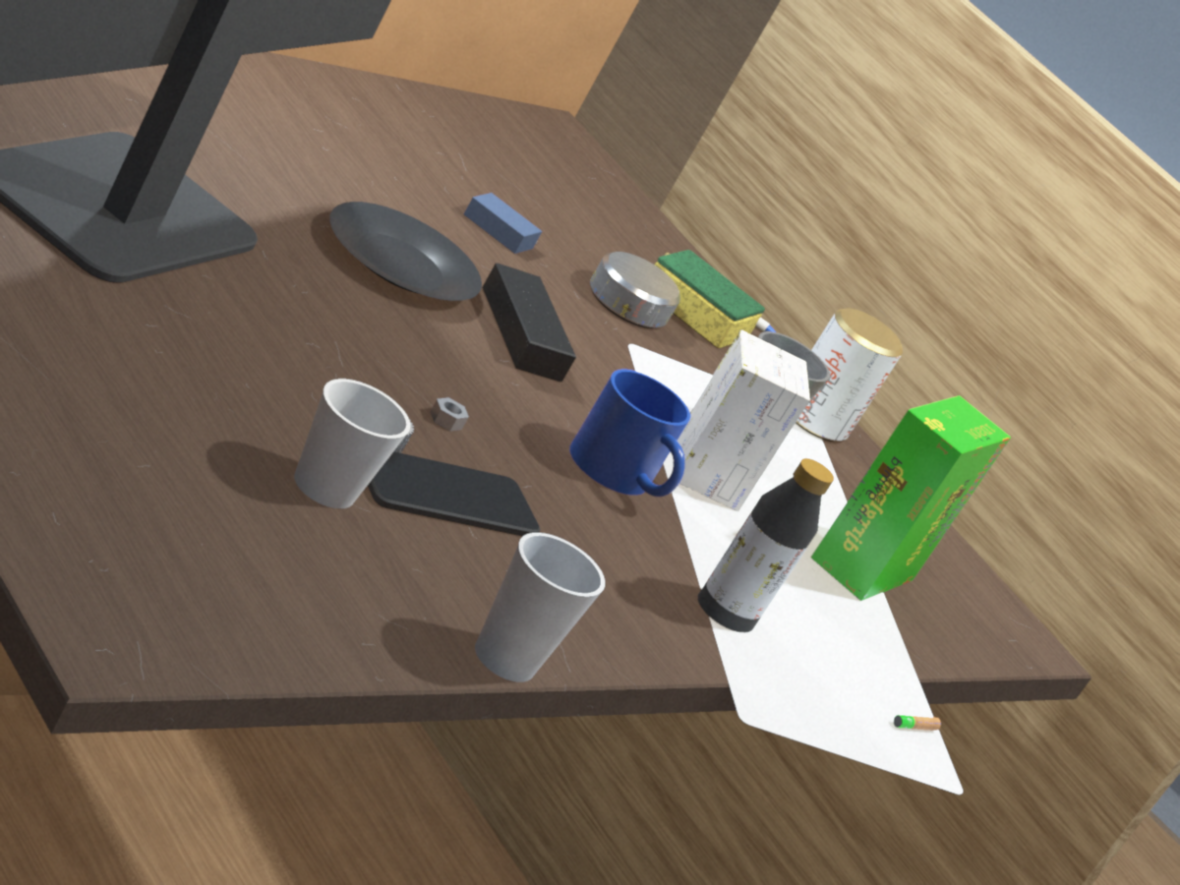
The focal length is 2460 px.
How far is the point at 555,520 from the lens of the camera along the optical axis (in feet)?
6.413

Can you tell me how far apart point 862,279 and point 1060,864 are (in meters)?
0.675

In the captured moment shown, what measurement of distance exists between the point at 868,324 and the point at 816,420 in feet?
0.341

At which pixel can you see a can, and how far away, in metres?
[852, 373], 2.302 metres

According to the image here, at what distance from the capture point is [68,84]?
2175 millimetres

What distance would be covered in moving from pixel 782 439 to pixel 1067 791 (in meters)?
0.628

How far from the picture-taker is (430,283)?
2191 millimetres

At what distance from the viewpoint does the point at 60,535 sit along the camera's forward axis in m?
1.612

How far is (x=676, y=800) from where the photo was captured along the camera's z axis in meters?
2.895

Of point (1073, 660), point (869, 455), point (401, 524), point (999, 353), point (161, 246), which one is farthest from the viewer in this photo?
point (999, 353)

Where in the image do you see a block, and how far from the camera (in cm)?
(502, 222), 234.5 cm

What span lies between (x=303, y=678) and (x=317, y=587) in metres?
0.111

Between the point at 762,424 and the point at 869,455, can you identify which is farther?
the point at 869,455

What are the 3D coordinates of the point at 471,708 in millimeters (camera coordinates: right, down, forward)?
(-83, 185, 1711)

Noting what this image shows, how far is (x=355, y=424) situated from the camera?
1.829 m

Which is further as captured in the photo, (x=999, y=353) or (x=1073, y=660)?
(x=999, y=353)

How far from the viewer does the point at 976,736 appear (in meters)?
2.582

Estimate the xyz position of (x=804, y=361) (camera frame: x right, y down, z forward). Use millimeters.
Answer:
(195, -74, 2230)

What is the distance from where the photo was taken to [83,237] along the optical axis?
193.6 cm
